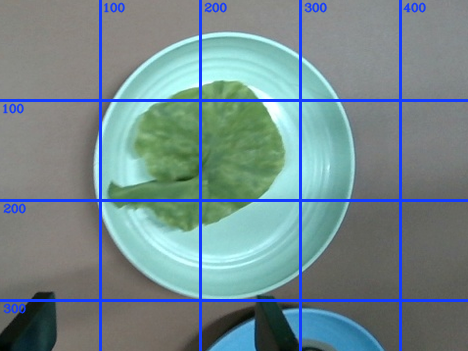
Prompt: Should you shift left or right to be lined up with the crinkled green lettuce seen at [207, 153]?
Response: Right

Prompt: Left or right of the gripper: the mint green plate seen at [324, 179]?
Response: Right

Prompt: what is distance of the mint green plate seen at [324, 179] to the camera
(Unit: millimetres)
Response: About 307 mm

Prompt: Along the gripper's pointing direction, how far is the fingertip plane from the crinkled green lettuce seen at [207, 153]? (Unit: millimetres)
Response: About 132 mm

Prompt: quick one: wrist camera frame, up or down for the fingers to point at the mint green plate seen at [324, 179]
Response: Up

